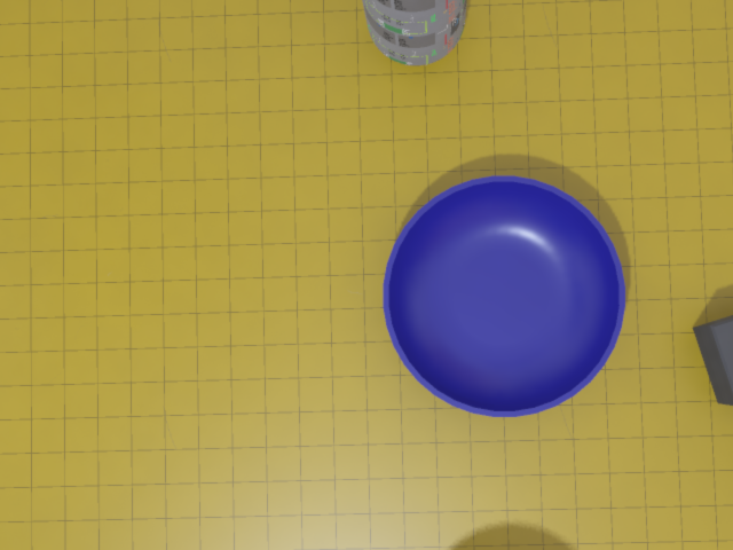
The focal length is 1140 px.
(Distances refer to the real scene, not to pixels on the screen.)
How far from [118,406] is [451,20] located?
0.268 meters

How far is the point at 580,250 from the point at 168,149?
0.228 meters

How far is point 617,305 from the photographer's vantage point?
0.574 m

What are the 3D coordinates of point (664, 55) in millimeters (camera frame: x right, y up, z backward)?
(161, 118, -608)

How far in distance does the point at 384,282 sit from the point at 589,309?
0.108 m

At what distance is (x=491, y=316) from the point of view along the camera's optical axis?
599 mm

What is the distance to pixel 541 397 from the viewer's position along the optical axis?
1.898 ft

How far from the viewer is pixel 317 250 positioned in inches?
24.08

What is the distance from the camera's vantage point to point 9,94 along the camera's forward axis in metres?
0.629

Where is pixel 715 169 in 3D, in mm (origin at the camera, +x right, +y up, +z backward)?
(186, 56, -602)

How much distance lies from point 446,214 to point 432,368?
0.080 metres

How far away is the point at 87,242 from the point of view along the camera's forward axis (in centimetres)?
62.0

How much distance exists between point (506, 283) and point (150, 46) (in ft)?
0.767

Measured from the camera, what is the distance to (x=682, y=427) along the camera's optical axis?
593mm

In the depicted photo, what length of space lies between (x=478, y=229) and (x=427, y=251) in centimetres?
3.0

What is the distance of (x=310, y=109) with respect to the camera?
618mm

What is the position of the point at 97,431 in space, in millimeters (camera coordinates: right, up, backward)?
(-144, -84, -612)

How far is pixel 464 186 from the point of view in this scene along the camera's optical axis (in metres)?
0.582
